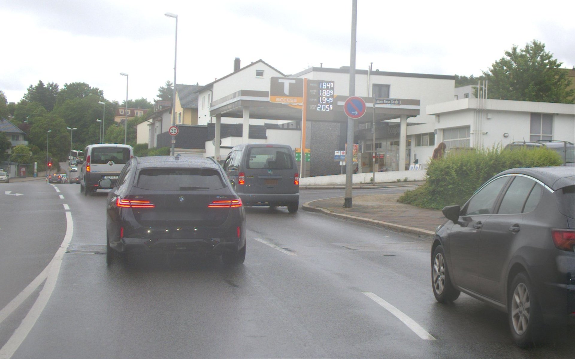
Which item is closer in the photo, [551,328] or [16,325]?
[551,328]

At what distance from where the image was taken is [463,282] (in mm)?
10293

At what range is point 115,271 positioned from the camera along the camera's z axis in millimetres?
12770

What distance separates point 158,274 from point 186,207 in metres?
0.90

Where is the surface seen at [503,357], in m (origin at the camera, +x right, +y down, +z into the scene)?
(1.62, 1.34, 7.61)

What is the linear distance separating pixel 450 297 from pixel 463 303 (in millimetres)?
368

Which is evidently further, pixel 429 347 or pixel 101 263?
pixel 101 263

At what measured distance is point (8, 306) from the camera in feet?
33.0

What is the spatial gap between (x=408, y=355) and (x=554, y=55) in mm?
64362

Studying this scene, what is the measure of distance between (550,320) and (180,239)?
6100mm

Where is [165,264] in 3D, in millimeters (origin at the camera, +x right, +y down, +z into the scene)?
(-1596, 1166, 13638)

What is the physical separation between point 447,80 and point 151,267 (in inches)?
2560

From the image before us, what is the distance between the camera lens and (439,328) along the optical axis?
907cm

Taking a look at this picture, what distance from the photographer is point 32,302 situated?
10.2m

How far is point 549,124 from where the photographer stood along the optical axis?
51.5 m

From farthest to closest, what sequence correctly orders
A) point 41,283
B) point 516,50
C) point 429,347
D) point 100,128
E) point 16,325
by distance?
point 516,50
point 100,128
point 41,283
point 16,325
point 429,347

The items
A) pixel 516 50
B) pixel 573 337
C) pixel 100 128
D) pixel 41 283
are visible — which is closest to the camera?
pixel 573 337

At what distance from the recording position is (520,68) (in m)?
70.0

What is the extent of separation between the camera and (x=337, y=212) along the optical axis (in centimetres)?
2648

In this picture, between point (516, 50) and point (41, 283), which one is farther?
point (516, 50)

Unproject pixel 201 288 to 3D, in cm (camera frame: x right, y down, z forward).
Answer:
(-106, 142, 1299)

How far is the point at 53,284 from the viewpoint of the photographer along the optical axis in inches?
468

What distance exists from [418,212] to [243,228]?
12851 mm
